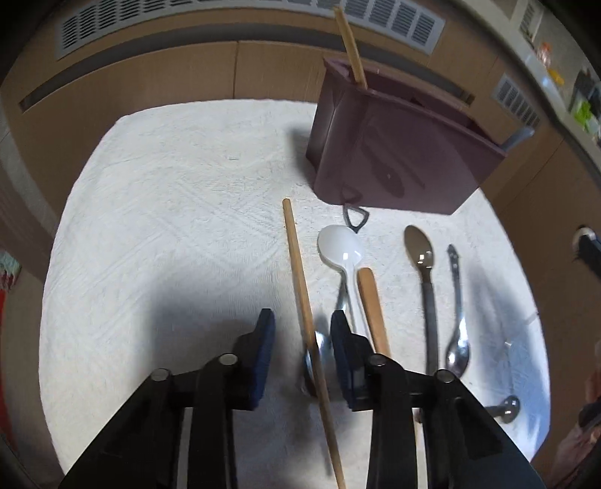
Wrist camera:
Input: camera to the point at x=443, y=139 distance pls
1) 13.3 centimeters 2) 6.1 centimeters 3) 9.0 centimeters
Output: 1
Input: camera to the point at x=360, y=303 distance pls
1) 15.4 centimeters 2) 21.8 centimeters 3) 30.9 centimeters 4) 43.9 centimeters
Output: 1
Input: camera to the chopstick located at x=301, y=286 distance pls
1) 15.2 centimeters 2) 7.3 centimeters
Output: 1
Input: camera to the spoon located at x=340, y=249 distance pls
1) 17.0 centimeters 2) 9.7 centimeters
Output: 1
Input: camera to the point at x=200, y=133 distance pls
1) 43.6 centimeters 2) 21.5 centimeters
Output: 2
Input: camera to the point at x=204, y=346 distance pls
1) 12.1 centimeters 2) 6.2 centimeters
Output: 1
